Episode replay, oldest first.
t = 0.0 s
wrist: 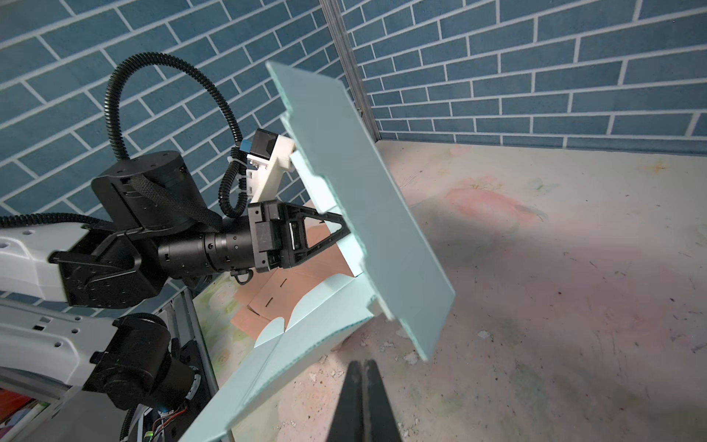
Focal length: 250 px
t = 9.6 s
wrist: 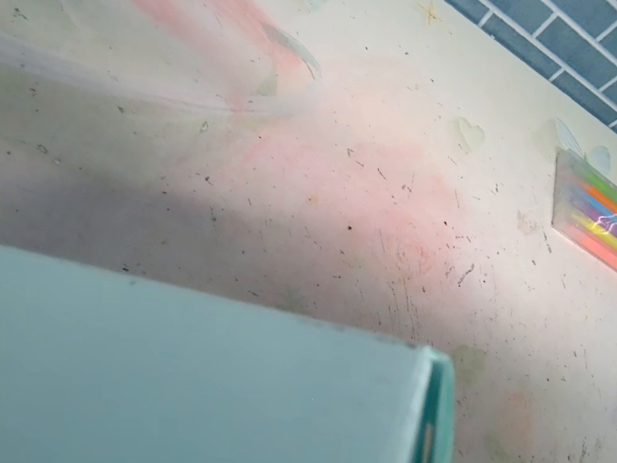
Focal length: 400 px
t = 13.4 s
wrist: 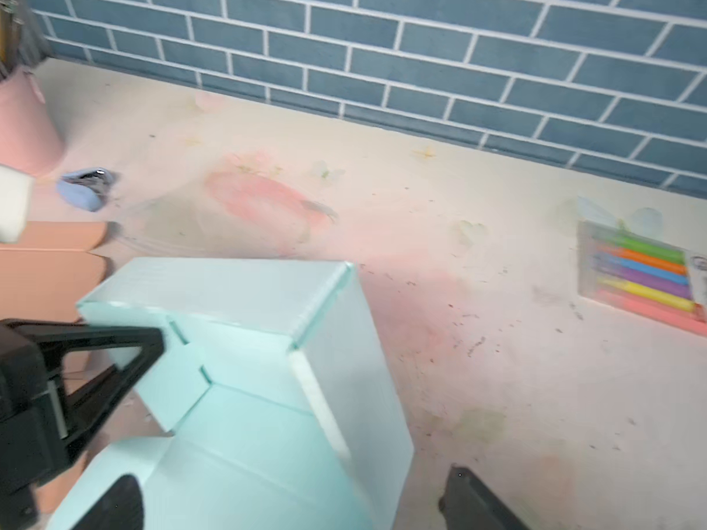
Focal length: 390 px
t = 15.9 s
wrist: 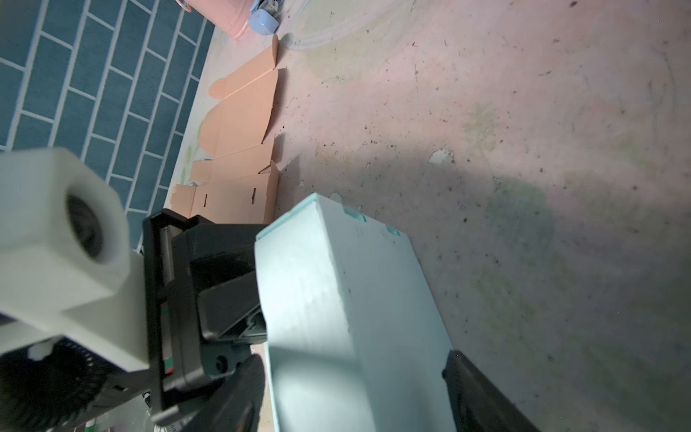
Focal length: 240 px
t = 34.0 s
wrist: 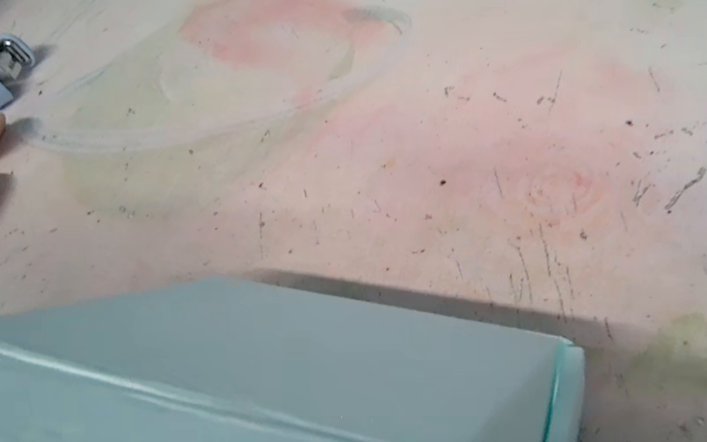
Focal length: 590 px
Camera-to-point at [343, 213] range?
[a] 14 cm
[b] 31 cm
b
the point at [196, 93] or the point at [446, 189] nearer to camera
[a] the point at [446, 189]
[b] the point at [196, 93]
a
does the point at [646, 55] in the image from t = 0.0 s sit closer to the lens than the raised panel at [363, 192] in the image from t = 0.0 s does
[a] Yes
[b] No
b
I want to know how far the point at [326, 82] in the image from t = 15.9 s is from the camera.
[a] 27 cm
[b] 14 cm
a
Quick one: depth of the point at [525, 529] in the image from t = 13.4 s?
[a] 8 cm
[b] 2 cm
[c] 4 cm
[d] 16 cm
a
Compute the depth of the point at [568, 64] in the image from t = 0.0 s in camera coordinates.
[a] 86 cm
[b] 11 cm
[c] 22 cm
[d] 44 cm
d
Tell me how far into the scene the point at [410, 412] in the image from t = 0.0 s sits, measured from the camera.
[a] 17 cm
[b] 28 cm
b
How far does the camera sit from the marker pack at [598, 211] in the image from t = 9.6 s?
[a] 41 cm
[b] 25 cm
a
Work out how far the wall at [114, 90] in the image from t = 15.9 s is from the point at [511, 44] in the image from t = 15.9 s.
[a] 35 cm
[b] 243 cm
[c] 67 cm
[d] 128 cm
c
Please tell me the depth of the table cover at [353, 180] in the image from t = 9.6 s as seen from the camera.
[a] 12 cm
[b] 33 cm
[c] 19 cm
b
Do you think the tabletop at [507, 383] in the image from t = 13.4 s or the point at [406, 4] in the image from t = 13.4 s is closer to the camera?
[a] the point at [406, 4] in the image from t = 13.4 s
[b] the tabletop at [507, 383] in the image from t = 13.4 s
b
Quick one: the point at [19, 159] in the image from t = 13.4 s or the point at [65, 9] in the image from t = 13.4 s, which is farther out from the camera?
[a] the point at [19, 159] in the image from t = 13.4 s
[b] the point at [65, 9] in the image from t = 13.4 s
b
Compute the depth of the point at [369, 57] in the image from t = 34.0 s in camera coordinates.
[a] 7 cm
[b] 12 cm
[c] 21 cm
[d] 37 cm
d
